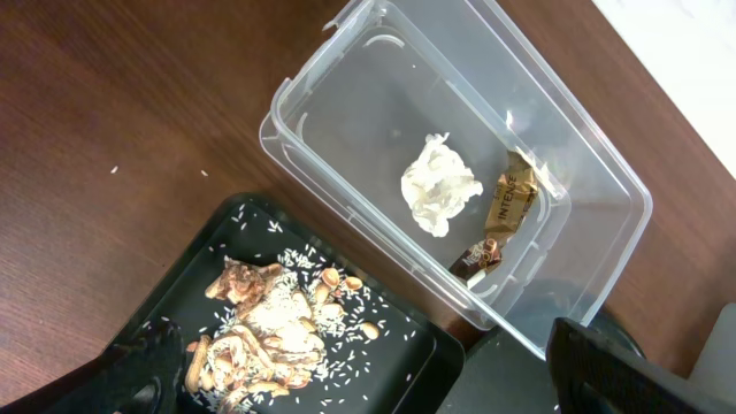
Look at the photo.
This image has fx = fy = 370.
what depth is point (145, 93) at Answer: 11.9 inches
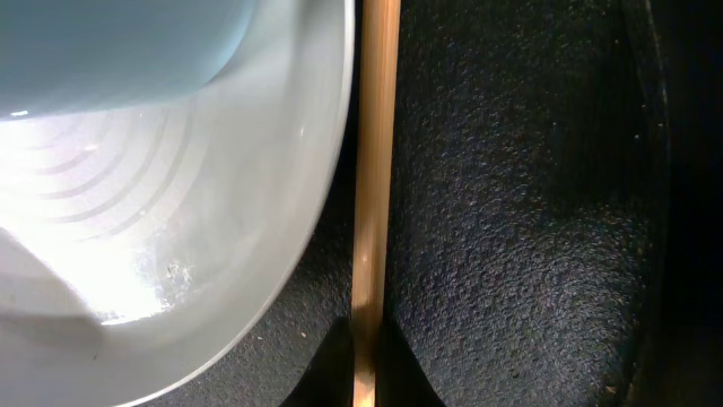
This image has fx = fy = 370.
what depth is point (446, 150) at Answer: 3.4 inches
